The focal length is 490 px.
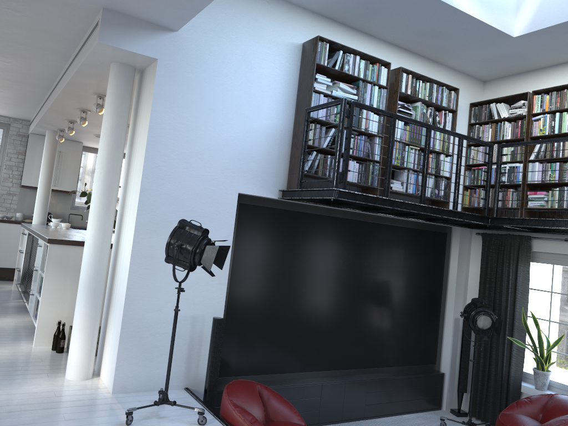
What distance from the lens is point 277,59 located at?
5173 mm

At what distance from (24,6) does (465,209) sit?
18.6ft

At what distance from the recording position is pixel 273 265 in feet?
17.3

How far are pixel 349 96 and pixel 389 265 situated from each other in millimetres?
2206

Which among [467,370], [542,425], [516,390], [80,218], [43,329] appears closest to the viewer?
[542,425]

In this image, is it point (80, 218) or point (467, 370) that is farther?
point (80, 218)

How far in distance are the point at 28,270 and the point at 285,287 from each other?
13.8ft

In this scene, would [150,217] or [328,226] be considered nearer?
[150,217]

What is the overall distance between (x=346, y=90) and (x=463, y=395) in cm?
437

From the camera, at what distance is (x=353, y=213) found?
5836 mm

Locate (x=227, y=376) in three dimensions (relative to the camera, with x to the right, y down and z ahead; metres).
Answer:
(-0.57, 1.85, 4.96)

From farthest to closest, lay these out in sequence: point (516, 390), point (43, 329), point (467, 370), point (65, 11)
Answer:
1. point (467, 370)
2. point (516, 390)
3. point (43, 329)
4. point (65, 11)

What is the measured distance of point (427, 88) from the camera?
6.00 m

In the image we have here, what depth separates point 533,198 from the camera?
584cm

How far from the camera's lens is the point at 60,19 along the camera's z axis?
15.2ft

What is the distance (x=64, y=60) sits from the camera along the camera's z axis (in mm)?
5885

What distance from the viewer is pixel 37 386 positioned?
13.9 feet

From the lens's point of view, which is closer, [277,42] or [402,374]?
[277,42]

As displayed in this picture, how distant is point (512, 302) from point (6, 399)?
544 cm

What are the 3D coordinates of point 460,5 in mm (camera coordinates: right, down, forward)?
(1792, -1913, 5000)

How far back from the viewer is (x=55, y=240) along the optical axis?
218 inches

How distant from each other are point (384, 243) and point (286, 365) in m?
1.90

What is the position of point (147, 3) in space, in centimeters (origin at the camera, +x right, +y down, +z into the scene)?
(-113, -157, 406)
